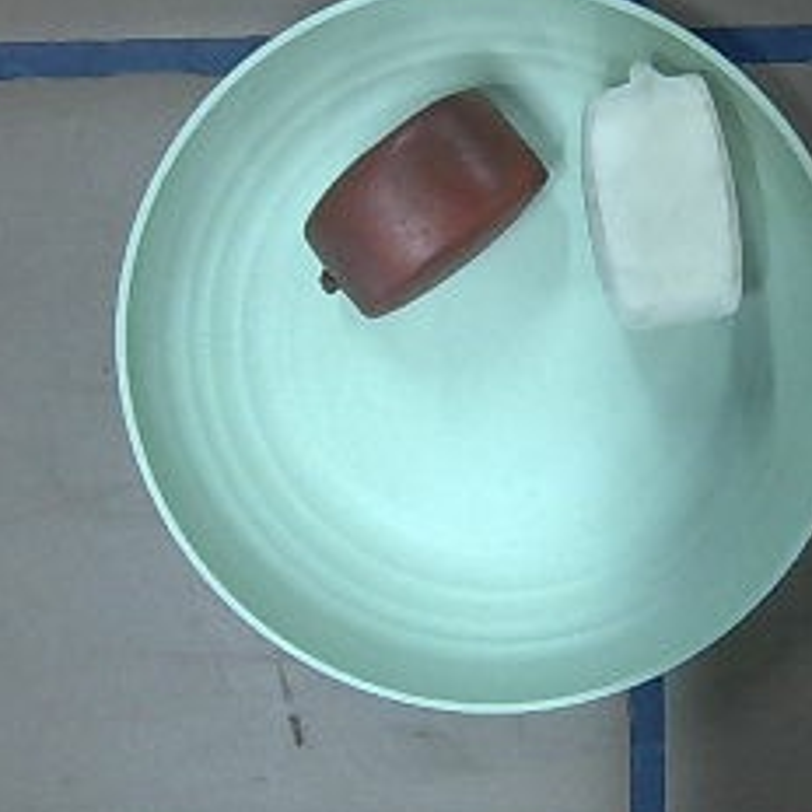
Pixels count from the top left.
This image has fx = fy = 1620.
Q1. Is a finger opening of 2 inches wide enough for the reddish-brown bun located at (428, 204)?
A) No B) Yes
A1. B

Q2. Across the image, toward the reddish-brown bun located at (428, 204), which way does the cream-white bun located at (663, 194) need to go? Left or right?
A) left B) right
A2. A

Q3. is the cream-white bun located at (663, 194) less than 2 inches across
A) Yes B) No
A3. A

